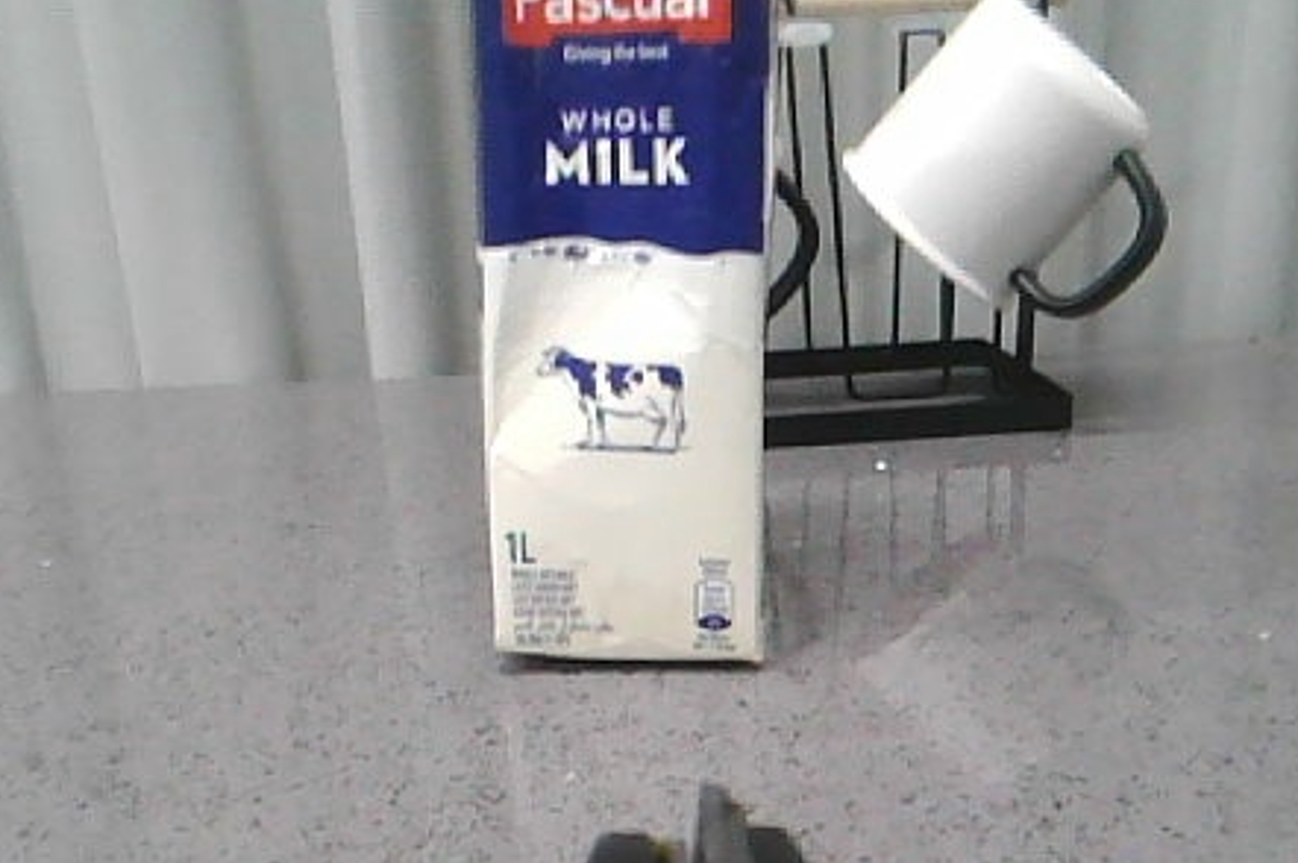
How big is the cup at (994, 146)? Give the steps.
Physical size ≈ 11.4 cm
Edges: (916, 78), (1137, 272)
Apparent size = √((1137 − 916)² + (272 − 78)²) = 294 px
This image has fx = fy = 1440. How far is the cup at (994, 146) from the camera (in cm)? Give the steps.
Distance from the camera = focal length × physical size ÷ apparent size = 1440 × 11.4 ÷ 294 = 55.8 cm
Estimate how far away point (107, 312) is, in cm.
75.7
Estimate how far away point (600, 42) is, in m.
0.341
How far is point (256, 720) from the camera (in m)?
0.378
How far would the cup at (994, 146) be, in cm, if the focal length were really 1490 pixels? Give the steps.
Distance from the camera = focal length × physical size ÷ apparent size = 1490 × 11.4 ÷ 294 = 57.8 cm
